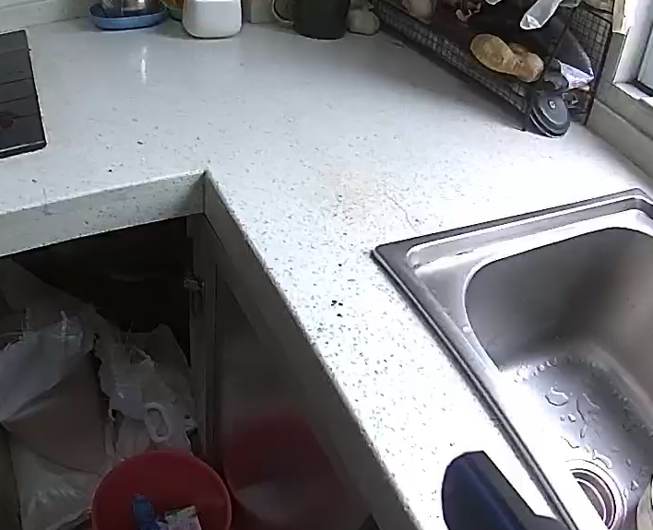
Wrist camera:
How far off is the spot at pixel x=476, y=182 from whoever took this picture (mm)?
around 548 mm

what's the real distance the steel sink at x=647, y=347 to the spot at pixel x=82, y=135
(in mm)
around 671 mm

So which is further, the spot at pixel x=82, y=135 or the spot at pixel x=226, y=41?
the spot at pixel x=226, y=41

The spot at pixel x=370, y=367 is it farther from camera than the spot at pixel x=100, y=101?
no

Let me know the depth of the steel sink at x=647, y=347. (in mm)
around 587 mm

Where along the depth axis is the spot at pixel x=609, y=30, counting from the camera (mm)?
around 640 mm

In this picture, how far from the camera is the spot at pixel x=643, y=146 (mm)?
around 654 mm

